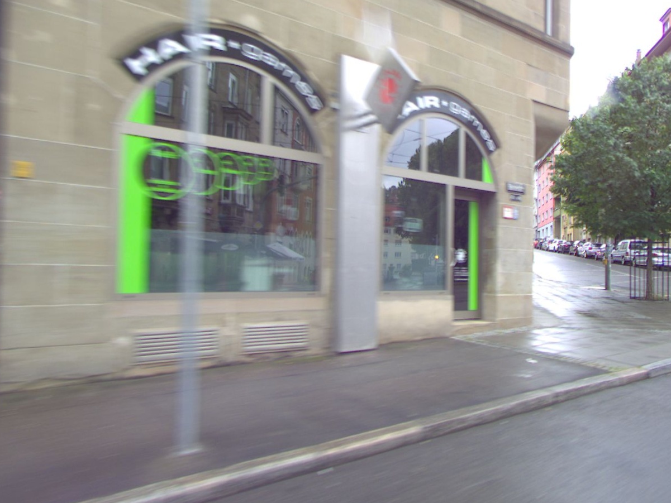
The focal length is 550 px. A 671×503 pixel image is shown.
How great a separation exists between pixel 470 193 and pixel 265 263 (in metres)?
4.19

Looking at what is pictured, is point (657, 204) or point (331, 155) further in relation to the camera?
point (657, 204)

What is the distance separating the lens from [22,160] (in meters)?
5.36

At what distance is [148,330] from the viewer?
5997 millimetres

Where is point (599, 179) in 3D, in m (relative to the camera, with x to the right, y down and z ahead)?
(7.22, -1.89, 14.82)

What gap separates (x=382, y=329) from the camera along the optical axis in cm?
786

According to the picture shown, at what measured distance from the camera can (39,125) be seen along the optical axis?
5.44 metres

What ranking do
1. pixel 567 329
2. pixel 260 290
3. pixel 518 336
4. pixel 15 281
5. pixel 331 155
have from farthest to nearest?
pixel 567 329, pixel 518 336, pixel 331 155, pixel 260 290, pixel 15 281

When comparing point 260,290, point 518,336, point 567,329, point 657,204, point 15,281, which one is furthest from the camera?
point 657,204

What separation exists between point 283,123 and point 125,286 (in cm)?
402

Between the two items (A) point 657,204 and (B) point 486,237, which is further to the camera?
(A) point 657,204

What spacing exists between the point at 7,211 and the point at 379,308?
463 cm

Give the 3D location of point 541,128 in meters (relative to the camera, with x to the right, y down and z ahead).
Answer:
(3.93, -2.25, 10.35)

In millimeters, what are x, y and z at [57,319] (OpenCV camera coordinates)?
(-2691, 629, 5521)

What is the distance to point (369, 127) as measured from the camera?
7.54 metres

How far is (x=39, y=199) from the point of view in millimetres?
5455

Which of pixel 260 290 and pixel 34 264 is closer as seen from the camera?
pixel 34 264

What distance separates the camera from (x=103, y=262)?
18.9 ft

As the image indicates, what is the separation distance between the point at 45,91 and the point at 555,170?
15.1 m

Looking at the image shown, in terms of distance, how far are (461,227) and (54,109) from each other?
6.73 m

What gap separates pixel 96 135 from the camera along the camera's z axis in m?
5.71

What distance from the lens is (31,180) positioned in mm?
5406

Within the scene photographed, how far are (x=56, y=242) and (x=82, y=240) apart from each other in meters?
0.23
